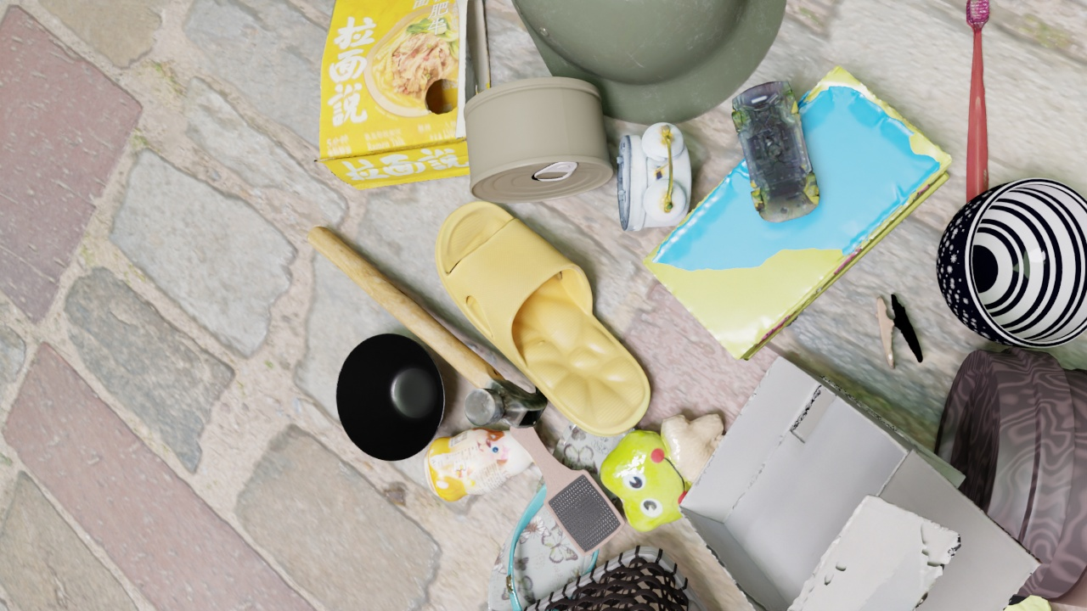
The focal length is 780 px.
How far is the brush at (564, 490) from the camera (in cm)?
69.6
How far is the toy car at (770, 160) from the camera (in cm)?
58.9
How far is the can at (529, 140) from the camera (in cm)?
69.1
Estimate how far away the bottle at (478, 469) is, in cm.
74.1
